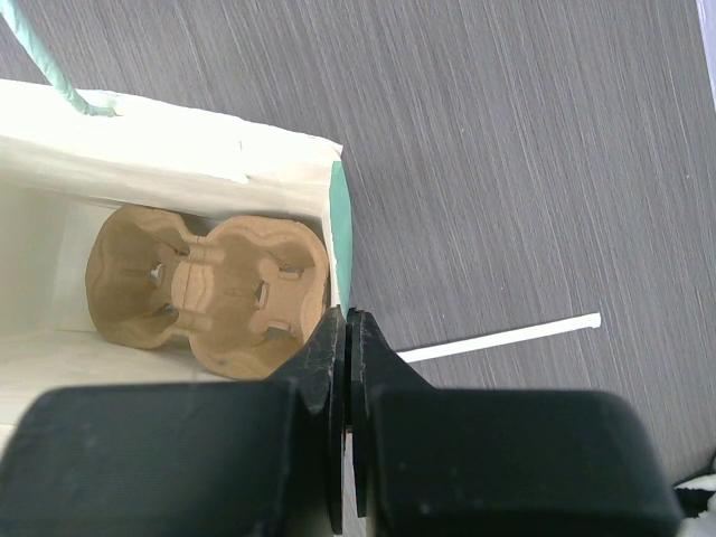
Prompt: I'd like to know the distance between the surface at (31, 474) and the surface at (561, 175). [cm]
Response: 46.0 centimetres

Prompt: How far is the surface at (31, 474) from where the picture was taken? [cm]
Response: 3.1 centimetres

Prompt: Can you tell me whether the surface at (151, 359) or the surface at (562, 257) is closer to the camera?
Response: the surface at (151, 359)

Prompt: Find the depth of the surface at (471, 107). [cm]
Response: 40.3 centimetres

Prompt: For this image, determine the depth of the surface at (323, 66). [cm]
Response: 38.2 centimetres

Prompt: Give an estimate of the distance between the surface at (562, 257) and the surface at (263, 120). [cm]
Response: 31.1 centimetres

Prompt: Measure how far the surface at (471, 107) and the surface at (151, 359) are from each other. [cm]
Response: 34.6 centimetres

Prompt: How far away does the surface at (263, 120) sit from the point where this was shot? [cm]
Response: 38.0 centimetres

